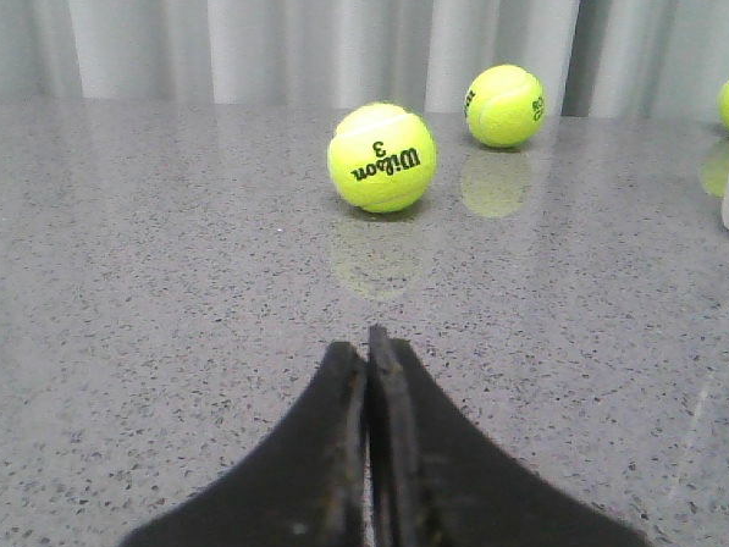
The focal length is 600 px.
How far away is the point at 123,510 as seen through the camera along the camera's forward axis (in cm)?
18.1

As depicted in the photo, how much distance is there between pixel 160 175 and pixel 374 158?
0.600 feet

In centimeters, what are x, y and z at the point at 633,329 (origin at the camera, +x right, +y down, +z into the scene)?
(11.9, 2.4, 27.0)

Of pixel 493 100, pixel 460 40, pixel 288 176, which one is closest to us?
pixel 288 176

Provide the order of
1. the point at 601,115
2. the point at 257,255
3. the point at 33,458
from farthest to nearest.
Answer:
1. the point at 601,115
2. the point at 257,255
3. the point at 33,458

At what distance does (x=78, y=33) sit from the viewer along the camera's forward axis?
0.58 meters

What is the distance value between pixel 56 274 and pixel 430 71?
41.8 centimetres

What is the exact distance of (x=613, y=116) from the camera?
0.61 metres

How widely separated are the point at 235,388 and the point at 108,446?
4.6 centimetres

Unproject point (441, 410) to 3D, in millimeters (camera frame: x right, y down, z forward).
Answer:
(11, 19, 85)

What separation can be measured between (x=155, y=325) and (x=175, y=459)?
8.3cm

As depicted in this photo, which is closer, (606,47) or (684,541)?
(684,541)

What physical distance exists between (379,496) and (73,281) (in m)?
0.25

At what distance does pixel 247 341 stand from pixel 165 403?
45 millimetres

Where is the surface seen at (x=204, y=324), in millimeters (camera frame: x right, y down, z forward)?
(-71, 22, 268)

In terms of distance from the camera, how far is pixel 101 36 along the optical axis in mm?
589

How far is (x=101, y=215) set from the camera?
0.37 meters

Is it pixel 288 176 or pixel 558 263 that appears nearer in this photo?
pixel 558 263

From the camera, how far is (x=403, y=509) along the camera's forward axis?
68 mm

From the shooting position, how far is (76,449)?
202 mm

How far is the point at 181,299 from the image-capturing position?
11.21 inches

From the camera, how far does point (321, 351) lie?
250 millimetres

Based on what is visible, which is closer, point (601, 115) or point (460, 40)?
point (460, 40)
